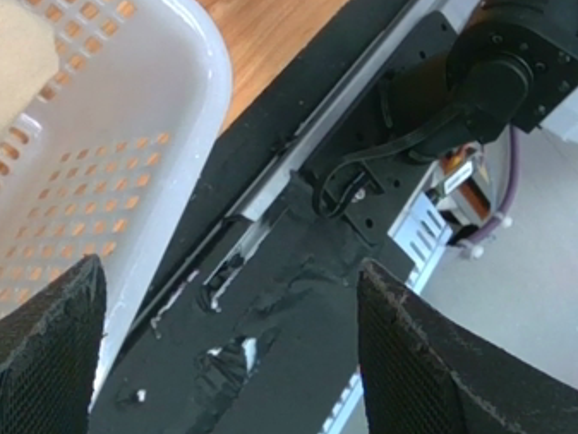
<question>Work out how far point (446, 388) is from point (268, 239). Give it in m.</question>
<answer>It comes to 0.346m.</answer>
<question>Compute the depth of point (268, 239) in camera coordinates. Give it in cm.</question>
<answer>Around 43.4cm.</answer>
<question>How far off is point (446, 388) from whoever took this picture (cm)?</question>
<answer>Estimated at 8.9cm.</answer>
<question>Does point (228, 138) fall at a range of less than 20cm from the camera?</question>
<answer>no</answer>
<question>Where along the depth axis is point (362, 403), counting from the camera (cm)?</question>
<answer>Estimated at 45.1cm.</answer>
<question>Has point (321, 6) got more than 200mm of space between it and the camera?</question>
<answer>yes</answer>
